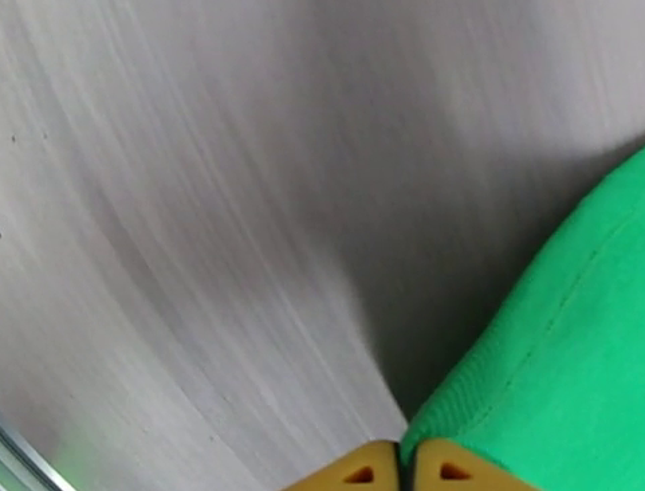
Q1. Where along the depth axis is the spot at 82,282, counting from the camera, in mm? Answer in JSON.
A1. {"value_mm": 110}

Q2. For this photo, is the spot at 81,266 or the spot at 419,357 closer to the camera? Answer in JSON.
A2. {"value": "spot at 81,266"}

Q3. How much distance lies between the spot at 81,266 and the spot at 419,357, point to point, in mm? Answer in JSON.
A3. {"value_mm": 84}

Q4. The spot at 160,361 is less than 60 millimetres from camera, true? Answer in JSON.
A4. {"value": false}

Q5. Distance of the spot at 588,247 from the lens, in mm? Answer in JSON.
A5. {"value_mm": 139}

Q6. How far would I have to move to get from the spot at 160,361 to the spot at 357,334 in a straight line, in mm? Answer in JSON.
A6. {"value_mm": 47}

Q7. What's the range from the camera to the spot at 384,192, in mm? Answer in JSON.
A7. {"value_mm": 121}

